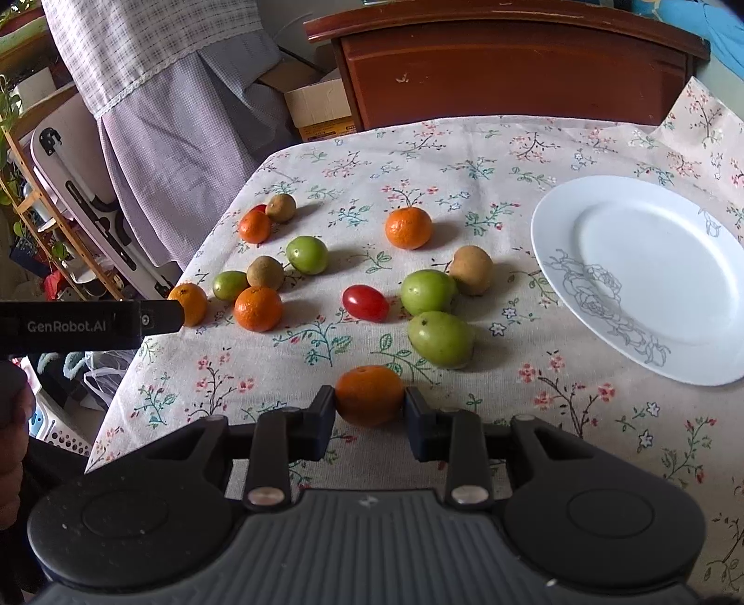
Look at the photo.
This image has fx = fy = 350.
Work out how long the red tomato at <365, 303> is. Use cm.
Roughly 3.1 centimeters

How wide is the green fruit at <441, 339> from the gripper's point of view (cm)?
Roughly 3.5 centimeters

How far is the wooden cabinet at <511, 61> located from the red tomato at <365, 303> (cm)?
Roughly 32.6 centimeters

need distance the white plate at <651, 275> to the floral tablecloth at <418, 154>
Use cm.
Roughly 25.3 centimeters

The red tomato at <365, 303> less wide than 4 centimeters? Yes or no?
Yes

